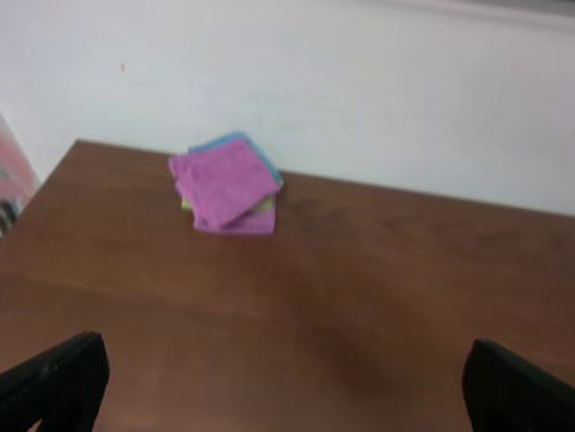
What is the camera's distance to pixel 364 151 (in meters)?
0.842

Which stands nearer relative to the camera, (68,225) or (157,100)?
(68,225)

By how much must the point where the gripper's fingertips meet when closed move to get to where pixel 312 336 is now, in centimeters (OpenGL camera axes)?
(4.2, -16.2, -53.7)

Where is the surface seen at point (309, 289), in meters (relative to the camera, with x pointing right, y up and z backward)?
(0.039, -0.130, -0.686)

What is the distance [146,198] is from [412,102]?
56.3 cm

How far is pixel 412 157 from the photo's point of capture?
83.0 centimetres

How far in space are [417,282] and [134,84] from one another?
0.698 metres

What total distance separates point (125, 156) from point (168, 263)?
1.055ft

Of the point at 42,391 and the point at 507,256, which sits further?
the point at 507,256

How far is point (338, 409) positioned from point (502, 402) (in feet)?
1.774

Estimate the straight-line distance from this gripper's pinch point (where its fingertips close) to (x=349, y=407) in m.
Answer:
0.538

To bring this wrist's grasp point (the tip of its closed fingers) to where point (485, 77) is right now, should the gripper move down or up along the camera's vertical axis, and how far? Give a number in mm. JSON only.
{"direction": "up", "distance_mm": 278}

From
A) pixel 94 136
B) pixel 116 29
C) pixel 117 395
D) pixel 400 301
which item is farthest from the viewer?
pixel 94 136

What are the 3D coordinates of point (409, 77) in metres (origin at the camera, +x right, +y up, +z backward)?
(0.222, 0.252, -0.709)

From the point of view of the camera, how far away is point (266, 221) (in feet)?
2.452

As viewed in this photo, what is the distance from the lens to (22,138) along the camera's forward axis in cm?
99.6

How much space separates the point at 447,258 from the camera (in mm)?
747

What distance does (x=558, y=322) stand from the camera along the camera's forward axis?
67.2 centimetres

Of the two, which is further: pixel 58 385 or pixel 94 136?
pixel 94 136

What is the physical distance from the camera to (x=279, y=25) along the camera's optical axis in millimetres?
682

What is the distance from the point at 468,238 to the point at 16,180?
3.715 ft

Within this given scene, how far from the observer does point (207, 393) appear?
1.862 ft

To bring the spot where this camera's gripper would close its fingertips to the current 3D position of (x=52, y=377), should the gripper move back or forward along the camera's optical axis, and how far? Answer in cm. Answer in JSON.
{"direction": "back", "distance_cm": 2.2}

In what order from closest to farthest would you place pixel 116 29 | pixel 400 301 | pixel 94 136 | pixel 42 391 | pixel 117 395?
pixel 42 391, pixel 117 395, pixel 400 301, pixel 116 29, pixel 94 136

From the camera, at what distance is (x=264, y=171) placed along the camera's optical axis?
2.345ft

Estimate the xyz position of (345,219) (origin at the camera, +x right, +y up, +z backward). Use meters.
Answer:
(0.118, -0.006, -0.796)
